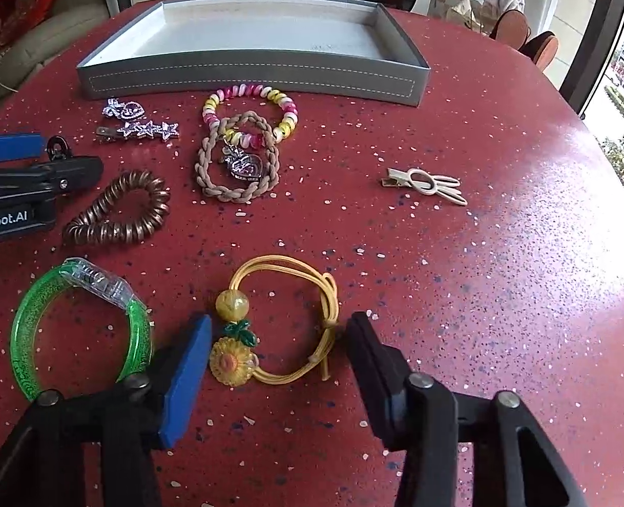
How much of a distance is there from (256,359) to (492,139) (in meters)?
0.241

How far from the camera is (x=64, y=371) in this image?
10.2cm

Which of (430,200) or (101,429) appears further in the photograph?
(430,200)

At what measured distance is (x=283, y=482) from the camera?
9.6cm

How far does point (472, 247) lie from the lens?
160 millimetres

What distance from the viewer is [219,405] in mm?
109

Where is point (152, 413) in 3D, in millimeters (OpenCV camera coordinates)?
(-38, 40, 63)

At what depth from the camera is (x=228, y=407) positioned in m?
0.109

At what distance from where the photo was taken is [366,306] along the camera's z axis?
137mm

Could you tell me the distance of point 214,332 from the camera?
12.3 centimetres

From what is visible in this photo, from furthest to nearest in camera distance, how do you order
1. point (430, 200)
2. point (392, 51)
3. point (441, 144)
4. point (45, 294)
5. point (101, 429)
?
1. point (392, 51)
2. point (441, 144)
3. point (430, 200)
4. point (45, 294)
5. point (101, 429)

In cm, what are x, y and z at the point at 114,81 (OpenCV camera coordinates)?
(-15.7, -14.0, 19.1)

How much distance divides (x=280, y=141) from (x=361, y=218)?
0.232 feet

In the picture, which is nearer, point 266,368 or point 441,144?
point 266,368

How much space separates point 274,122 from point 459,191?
128 millimetres

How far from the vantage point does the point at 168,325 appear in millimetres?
122

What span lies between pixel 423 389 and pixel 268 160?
13.5 cm

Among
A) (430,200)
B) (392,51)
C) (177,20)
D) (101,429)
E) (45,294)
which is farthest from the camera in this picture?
(177,20)

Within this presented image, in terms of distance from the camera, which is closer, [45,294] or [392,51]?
[45,294]

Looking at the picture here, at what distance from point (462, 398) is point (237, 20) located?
0.413 m

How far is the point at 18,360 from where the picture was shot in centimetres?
9.0

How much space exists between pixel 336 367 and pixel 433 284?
0.204 ft

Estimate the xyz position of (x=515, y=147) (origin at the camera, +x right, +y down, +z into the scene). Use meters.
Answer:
(0.177, -0.087, 0.219)
